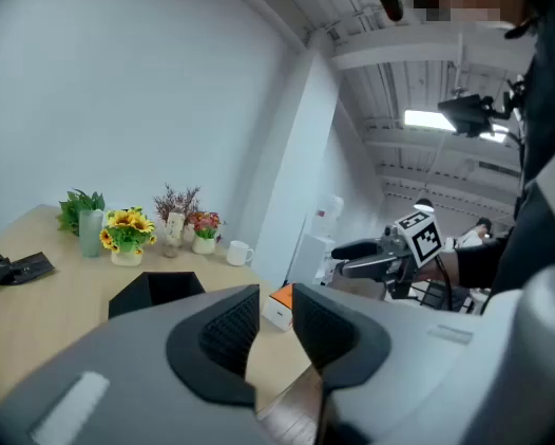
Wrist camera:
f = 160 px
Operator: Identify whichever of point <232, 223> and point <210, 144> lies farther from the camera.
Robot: Point <232, 223>, by depth.
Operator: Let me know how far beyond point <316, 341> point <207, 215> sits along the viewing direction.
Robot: 58.6 centimeters behind.
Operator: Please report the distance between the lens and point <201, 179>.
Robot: It's roughly 96.8 centimeters from the lens.
